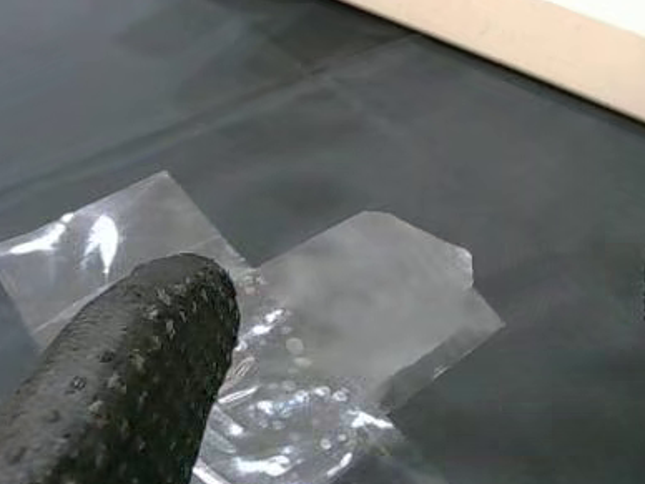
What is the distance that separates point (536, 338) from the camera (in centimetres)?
16.4

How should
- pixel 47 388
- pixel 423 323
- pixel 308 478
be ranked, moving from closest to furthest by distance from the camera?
pixel 47 388 < pixel 308 478 < pixel 423 323

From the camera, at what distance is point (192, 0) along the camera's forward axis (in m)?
0.26

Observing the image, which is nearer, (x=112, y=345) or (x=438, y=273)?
(x=112, y=345)

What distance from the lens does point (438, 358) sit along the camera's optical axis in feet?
0.52

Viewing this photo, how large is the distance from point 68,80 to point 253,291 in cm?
10.1

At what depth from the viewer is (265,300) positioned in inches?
6.49

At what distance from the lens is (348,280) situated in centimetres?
17.1

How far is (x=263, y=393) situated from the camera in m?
0.15

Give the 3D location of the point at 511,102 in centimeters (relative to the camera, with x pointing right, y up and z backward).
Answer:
(6.8, 5.0, -23.5)

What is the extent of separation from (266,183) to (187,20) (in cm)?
9.0

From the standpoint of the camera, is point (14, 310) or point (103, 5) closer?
point (14, 310)

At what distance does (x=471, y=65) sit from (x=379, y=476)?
0.17 m

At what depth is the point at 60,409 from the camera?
0.06m

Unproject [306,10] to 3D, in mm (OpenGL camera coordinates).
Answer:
(-6, 90, -262)

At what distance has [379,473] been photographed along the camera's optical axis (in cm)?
13.8

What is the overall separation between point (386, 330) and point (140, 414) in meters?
0.10
